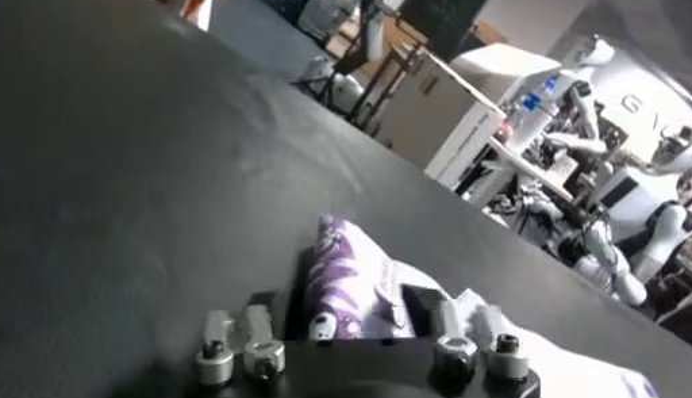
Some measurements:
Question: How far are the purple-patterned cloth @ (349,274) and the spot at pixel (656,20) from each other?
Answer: 7.43m

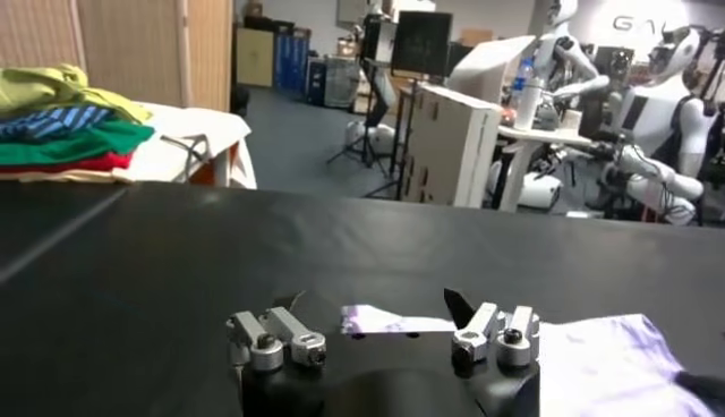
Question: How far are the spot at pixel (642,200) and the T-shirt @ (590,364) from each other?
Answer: 2.00m

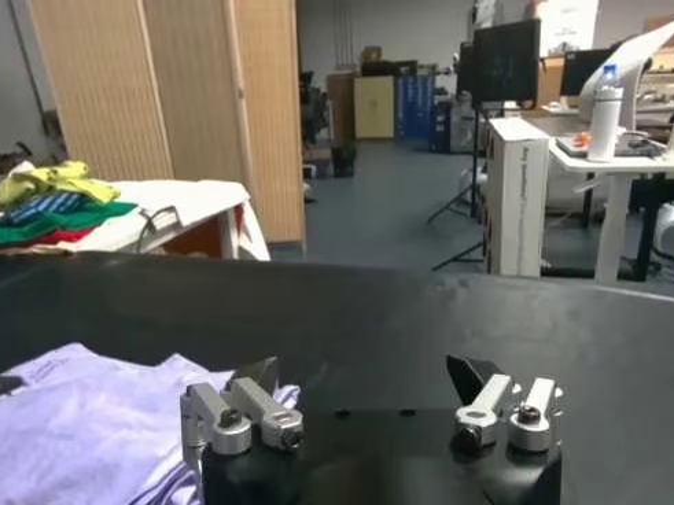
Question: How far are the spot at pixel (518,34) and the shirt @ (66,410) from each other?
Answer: 2.16m

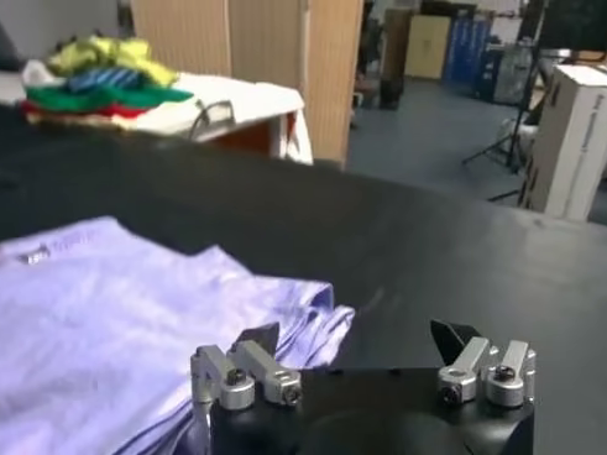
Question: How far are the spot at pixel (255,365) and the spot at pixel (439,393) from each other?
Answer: 0.07m

